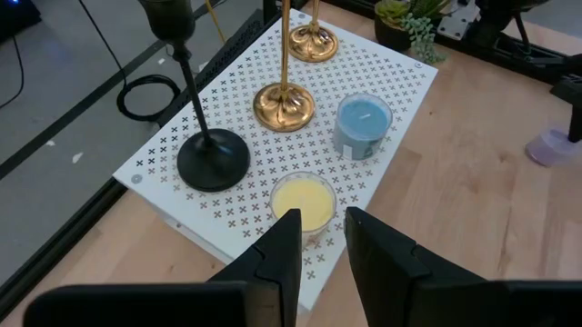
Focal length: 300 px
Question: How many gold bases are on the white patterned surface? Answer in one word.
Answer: Two

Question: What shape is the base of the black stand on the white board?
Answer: Round

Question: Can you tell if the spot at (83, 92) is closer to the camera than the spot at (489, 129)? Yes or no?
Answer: No.

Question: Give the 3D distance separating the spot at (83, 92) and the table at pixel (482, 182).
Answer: 188.1 centimeters.

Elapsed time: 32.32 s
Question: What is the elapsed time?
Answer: 32.32 s

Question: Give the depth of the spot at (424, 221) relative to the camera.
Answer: 41.0 centimeters.

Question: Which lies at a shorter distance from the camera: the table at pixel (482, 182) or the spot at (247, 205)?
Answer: The spot at (247, 205).

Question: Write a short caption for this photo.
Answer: A black gripper reaches toward candles and candlestick holders on a white patterned surface.

